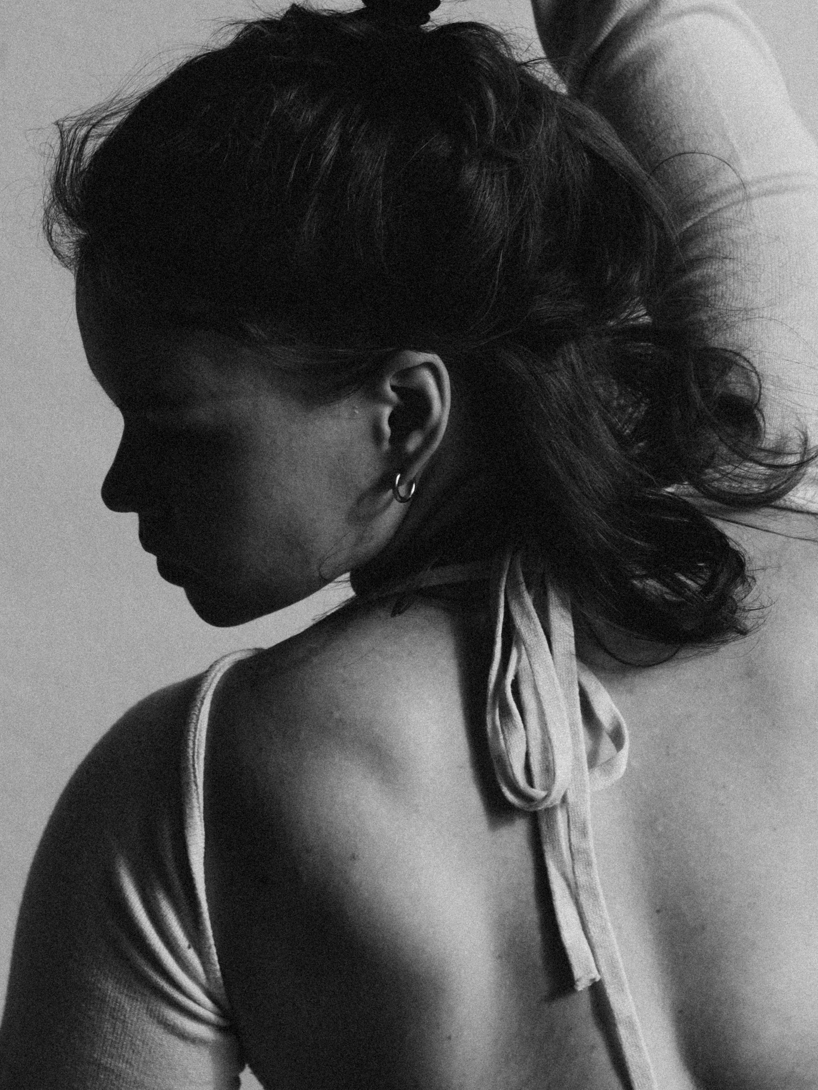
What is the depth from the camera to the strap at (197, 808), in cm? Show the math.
Opposite edges: (245, 649), (220, 1005)
Real size across the line of sight ≈ 14.9 cm
Size in pixels = √((245 - 220)² + (1005 - 649)²) = 357 px
Focal length ≈ 8960 px
Distance = focal length × real size / size in pixels = 8960 × 14.9 / 357 = 374.0 cm
